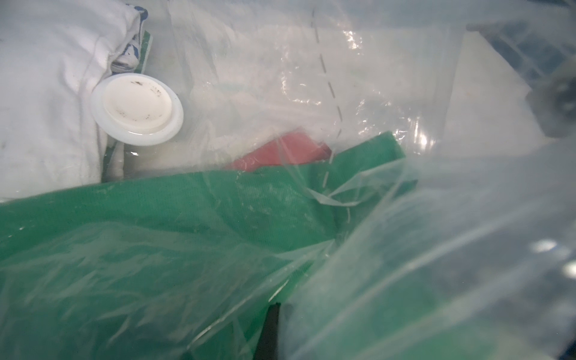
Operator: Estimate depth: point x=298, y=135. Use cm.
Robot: 21.4 cm
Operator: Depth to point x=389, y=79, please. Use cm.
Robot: 29.6 cm
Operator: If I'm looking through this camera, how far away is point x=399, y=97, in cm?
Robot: 28.3 cm
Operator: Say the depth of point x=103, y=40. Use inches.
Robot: 5.6 in
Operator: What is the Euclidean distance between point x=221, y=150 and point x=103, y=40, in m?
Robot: 0.107 m
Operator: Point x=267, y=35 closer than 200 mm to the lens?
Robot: no
